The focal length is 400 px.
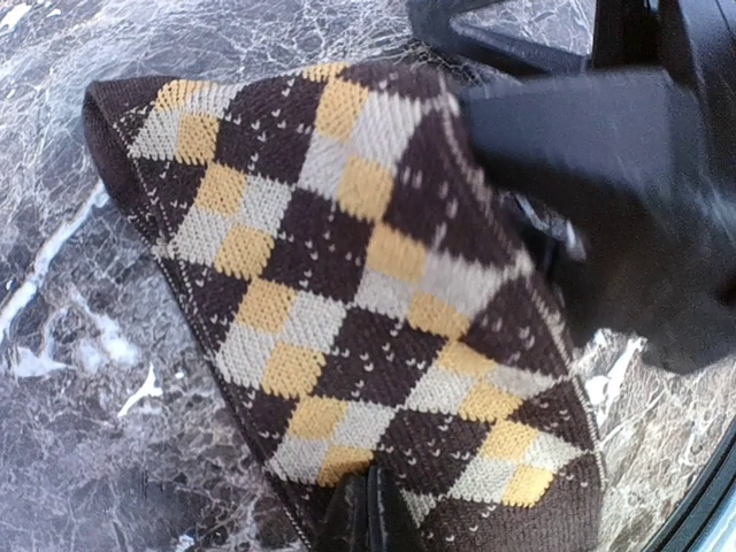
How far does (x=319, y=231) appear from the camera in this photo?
8.7 cm

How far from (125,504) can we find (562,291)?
0.124 meters

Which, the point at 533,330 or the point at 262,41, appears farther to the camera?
the point at 262,41

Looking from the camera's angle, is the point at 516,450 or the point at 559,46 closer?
the point at 516,450

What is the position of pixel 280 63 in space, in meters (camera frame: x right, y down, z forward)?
(-0.023, -0.064, 0.105)

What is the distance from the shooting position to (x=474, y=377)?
9.0 centimetres

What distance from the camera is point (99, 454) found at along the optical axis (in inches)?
3.33

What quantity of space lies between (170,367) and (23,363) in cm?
4.8

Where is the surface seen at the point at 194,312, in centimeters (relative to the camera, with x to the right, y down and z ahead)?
(-4.0, 0.9, 9.1)

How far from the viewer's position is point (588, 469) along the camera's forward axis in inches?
3.33

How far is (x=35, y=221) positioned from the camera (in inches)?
3.40

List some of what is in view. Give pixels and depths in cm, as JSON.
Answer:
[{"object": "argyle sock", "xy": [345, 289], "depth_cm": 9.1}]

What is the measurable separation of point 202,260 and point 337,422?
0.166 feet

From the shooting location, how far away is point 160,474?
0.088 metres

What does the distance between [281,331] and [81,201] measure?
68 millimetres

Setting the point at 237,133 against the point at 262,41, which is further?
the point at 262,41

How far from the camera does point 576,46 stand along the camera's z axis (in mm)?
133

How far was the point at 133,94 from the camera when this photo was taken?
79mm
